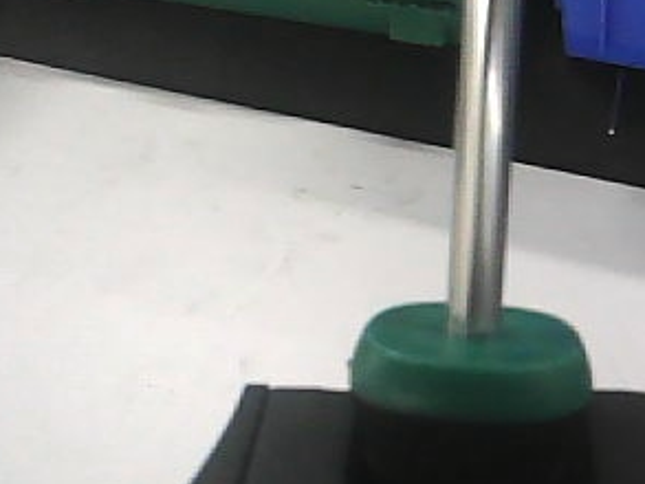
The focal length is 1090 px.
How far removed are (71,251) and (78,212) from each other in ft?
0.098

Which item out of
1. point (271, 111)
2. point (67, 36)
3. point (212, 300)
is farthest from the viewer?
point (67, 36)

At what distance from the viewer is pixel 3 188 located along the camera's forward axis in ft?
2.318

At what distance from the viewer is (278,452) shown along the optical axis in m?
0.104

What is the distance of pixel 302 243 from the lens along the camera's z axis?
0.640m

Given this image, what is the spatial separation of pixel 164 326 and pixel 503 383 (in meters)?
0.527

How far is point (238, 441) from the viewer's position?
0.106 meters

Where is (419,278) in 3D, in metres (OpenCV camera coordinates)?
(0.054, 0.020, 0.610)

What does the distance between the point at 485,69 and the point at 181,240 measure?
553 millimetres

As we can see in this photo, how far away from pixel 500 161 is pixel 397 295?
0.493 m

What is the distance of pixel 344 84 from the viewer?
69.1 cm

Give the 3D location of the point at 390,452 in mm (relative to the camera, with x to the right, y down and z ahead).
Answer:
(7, 20, 106)

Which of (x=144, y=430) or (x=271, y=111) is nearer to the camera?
(x=144, y=430)

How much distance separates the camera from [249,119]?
71.1 cm

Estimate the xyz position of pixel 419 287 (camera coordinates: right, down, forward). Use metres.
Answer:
(0.053, 0.025, 0.607)

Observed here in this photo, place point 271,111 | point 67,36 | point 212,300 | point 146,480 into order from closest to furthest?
point 146,480, point 212,300, point 271,111, point 67,36

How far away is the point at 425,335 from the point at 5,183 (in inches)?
24.85

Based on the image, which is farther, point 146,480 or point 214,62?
point 214,62

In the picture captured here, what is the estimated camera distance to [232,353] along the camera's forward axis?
23.62 inches

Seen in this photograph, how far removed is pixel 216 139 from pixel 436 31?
15.7 cm

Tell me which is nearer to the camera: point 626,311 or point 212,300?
point 626,311

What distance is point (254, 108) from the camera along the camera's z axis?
2.351 ft

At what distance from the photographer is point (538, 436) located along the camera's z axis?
103mm
